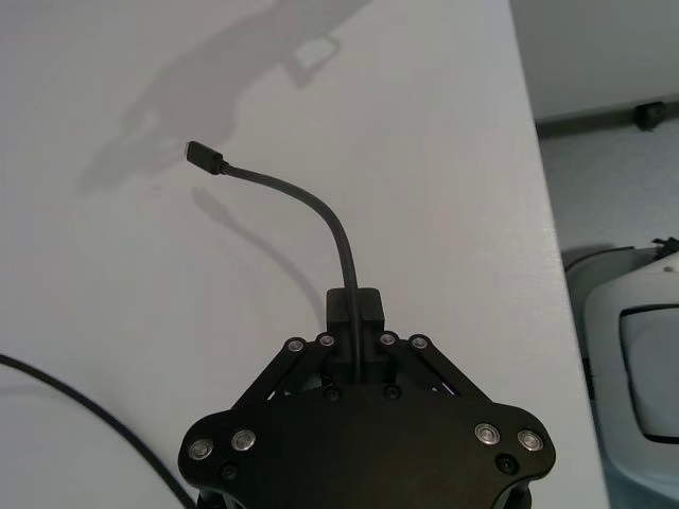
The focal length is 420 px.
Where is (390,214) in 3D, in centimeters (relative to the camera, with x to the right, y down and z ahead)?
(3.1, -2.4, 24.5)

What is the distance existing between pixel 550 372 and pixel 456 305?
0.170ft

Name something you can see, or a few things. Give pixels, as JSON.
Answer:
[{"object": "data cable", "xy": [314, 202]}]

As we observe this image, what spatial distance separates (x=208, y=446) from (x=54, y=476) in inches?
6.71

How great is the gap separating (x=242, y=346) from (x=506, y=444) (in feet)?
0.500

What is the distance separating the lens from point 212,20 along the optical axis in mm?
375

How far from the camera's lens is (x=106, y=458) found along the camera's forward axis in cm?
21.0

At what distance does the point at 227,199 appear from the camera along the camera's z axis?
27.2 centimetres

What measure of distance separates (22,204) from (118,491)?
233mm

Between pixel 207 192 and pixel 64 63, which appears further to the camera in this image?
pixel 64 63

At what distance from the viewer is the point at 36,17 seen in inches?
17.38

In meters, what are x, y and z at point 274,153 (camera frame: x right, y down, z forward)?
(-0.044, -0.070, 0.283)

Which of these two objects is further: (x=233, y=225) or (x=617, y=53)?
(x=617, y=53)

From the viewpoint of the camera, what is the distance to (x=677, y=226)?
868 mm

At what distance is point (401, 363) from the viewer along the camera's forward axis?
0.144 metres

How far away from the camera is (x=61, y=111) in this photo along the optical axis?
35.7 centimetres

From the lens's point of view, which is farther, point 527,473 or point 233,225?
point 233,225

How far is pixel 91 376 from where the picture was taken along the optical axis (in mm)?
233
